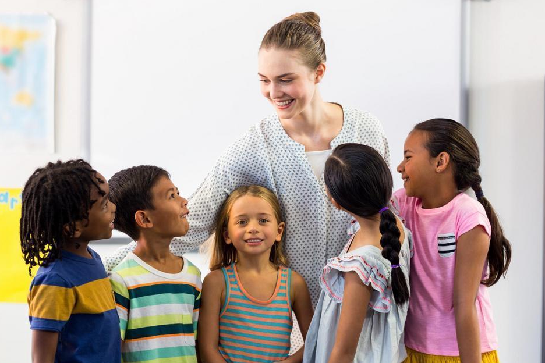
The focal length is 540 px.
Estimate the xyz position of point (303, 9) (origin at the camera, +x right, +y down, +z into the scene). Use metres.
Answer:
(0.14, -0.77, 2.42)

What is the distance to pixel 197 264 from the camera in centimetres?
242

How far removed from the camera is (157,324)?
50.1 inches

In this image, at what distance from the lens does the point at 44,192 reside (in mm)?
1119

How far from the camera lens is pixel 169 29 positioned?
7.95 ft

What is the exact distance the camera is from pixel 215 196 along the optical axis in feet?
4.94

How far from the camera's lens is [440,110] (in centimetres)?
239

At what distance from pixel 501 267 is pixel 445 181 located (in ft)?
0.88

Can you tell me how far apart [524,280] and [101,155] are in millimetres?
1974

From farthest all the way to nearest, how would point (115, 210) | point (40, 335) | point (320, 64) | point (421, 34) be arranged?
point (421, 34)
point (320, 64)
point (115, 210)
point (40, 335)

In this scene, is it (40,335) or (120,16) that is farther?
(120,16)

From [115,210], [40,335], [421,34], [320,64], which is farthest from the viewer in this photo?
[421,34]

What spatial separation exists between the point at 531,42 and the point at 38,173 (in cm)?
212

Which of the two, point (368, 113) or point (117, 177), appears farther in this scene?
point (368, 113)

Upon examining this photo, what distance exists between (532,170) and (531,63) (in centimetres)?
47

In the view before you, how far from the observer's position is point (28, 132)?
249 cm

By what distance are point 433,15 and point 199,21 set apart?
1036 mm

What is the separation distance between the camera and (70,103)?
246 centimetres

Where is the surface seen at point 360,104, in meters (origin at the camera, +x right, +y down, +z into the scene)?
(0.39, -0.34, 2.39)

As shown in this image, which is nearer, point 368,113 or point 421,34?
point 368,113

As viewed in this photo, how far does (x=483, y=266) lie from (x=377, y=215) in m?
0.29

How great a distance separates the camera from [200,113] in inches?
96.1

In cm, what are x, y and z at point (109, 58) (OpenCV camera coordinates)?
(-74, -56, 244)
